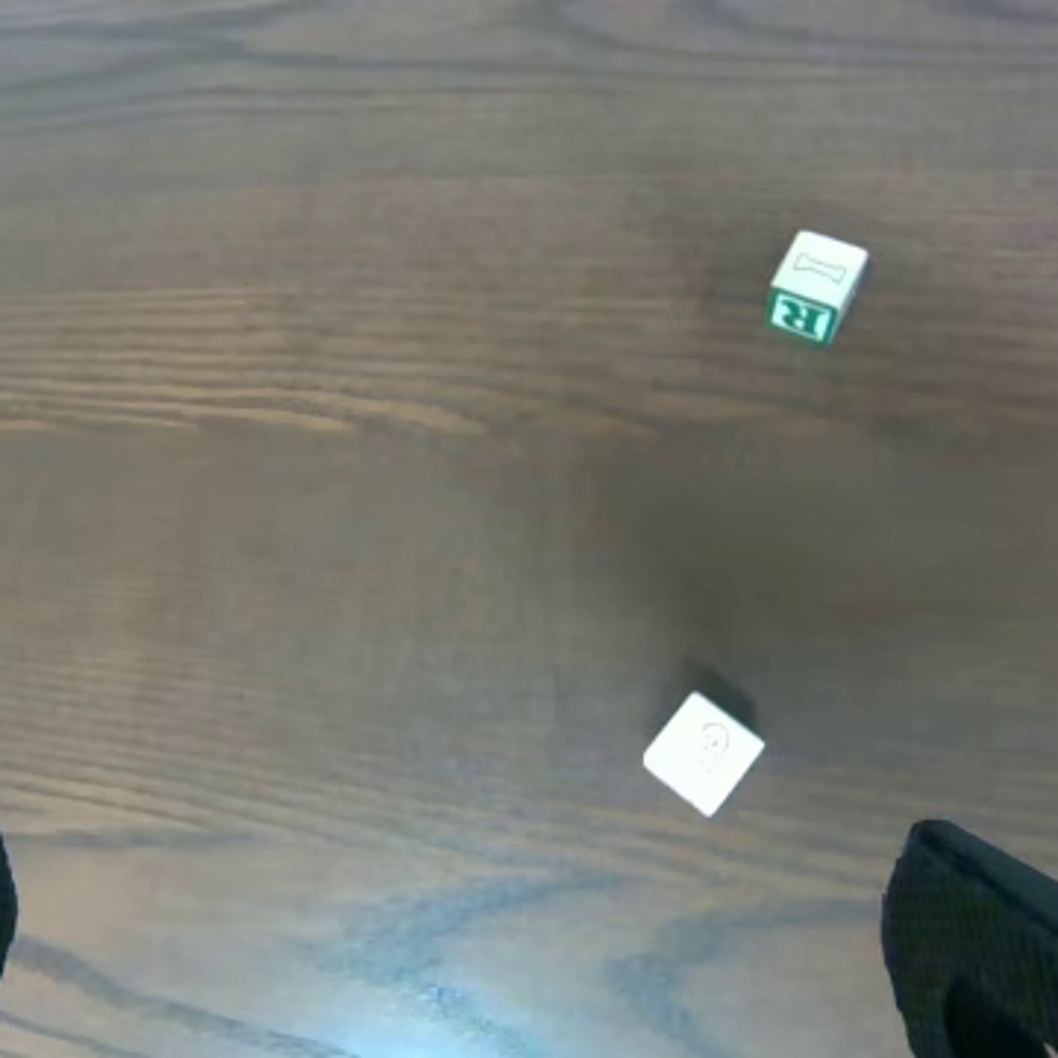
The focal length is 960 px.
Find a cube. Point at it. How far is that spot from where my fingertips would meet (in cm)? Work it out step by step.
Where the fingertips would meet: at (431, 867), depth ≈ 9.5 cm
Cube: at (821, 274), depth ≈ 38.6 cm
Forward = object depth - fingertip depth = 38.6 - 9.5 = 29.1 cm
Right of the fingertips ≈ 15.5 cm
Down from the fingertips ≈ -13.7 cm
Straight-line distance = √(forward² + right² + down²) = √(29.1² + 15.5² + (-13.7)²) = 35.7 cm
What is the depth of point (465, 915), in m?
0.354
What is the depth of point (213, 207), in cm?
50.3
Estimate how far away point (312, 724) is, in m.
0.391
